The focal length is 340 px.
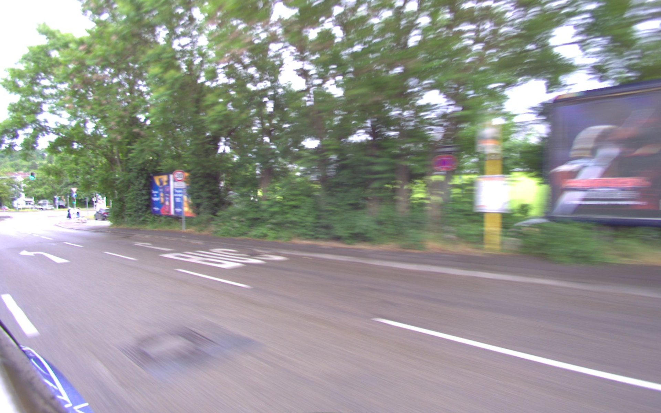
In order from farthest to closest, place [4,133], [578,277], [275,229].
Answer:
[4,133], [275,229], [578,277]

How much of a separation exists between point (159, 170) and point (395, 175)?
21170 millimetres

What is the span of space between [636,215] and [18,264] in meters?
15.6

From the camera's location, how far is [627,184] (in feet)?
23.1

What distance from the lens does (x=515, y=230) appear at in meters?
8.68

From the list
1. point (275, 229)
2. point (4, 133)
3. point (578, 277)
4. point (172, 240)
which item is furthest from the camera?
point (4, 133)

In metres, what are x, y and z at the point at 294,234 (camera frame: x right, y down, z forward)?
(-1.15, 1.05, 12.58)

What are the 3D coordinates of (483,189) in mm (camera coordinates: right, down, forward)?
(3905, -380, 8471)

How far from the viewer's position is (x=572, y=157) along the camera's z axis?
300 inches

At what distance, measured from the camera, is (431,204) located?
975 cm

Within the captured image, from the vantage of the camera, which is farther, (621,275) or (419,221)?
(419,221)

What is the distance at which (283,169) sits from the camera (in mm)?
17629

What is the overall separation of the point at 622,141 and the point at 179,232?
1834 cm

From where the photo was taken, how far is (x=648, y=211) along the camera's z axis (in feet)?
22.5

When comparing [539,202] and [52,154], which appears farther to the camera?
[52,154]

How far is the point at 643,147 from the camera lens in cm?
684

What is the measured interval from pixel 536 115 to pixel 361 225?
18.2 feet

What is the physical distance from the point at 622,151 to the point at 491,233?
10.1ft

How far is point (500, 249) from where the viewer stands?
8.37 meters

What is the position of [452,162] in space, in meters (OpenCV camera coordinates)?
(3.35, -1.09, 9.02)

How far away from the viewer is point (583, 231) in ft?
23.1

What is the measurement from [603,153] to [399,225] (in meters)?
4.86

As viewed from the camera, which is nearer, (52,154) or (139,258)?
(139,258)
